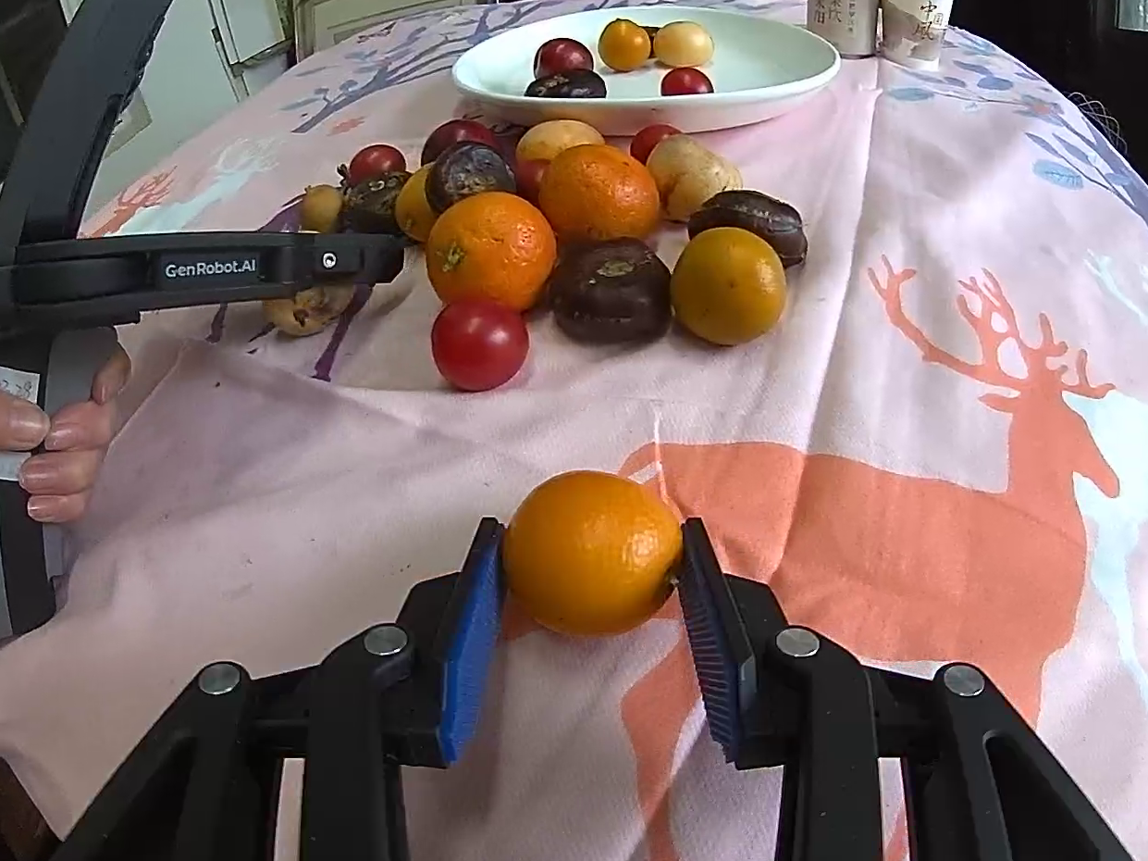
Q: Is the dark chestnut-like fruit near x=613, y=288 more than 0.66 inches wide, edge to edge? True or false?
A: true
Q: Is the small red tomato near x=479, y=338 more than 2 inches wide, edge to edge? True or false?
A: false
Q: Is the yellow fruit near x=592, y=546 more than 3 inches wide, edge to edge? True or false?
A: false
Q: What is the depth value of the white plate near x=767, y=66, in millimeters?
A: around 351 millimeters
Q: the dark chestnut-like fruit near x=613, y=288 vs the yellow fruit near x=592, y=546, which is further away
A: the dark chestnut-like fruit
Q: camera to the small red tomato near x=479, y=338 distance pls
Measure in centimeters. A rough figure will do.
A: around 17 centimeters
